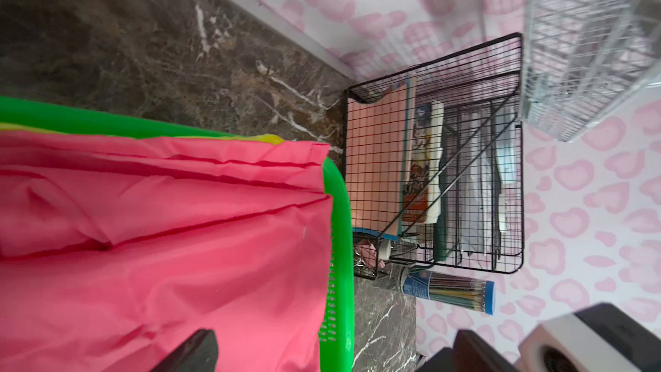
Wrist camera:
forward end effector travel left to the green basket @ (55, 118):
0.040 m.
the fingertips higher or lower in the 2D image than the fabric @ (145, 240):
Lower.
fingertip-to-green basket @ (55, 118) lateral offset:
0.111 m left.
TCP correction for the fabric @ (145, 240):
0.088 m left, then 0.019 m up.
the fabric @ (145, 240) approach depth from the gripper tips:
0.035 m.
